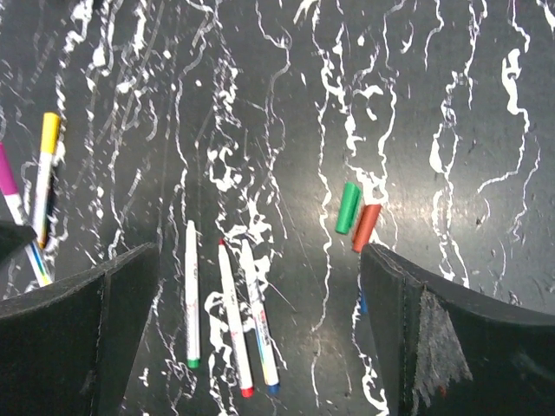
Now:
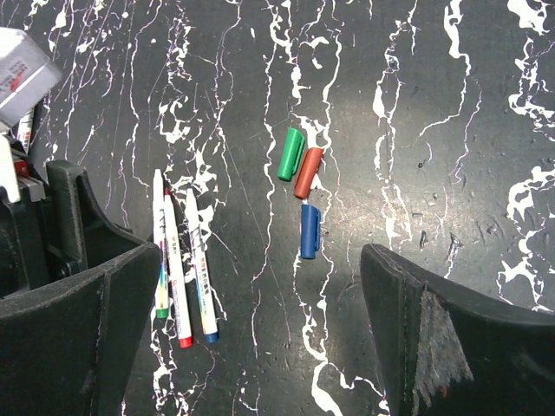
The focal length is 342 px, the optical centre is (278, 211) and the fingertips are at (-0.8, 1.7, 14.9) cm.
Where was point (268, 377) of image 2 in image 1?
out of view
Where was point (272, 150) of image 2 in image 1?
[328, 202]
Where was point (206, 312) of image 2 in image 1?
[267, 362]
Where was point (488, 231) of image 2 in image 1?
[547, 289]
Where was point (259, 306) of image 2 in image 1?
[319, 356]
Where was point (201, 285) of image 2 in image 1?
[262, 337]
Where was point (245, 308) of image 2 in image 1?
[305, 357]
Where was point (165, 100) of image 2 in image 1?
[213, 146]
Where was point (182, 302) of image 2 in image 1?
[242, 352]
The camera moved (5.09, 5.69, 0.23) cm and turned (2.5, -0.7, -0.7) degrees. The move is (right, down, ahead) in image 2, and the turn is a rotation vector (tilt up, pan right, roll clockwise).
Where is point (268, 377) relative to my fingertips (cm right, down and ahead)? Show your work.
Same point in image 1: out of view, so can't triangulate
Depth by eye ≈ 26.5 cm
Right of the camera = (x − centre x) × depth / focal length = (268 − 278) × 26.5 / 342 = -0.8 cm
Down from the camera = (y − centre y) × depth / focal length = (377 − 211) × 26.5 / 342 = 12.9 cm
From the fingertips = (right, down, depth) − fingertips = (-0.8, 12.9, 26.5) − (-0.8, 1.7, 14.9) = (0.0, 11.2, 11.6) cm
Is that point where the fingertips would close? no
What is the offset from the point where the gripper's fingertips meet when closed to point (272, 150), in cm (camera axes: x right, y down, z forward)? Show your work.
Same point in image 1: (328, 202)
Lens distortion: small
Without the rotation = (328, 202) rotated by (-2.5, 0.7, 0.7) degrees = (332, 218)
Parallax in y = 218 − 150 = 68 px
Pixels from centre = 218 − 211 = 7 px
Depth = (focal length × move down − pixels from centre × move ahead) / parallax = (342 × 5.69 − 7 × 0.23) / 68 = (1945.98 − 1.61) / 68 = 1944.37 / 68 = 28.6 cm
Right of the camera = (x − centre x) × depth / focal length = (272 − 278) × 28.6 / 342 = -0.5 cm
Down from the camera = (y − centre y) × depth / focal length = (150 − 211) × 28.6 / 342 = -5.1 cm
From the fingertips = (right, down, depth) − fingertips = (-0.5, -5.1, 28.6) − (-0.8, 1.7, 14.9) = (0.3, -6.8, 13.7) cm
Is that point where the fingertips would close? no
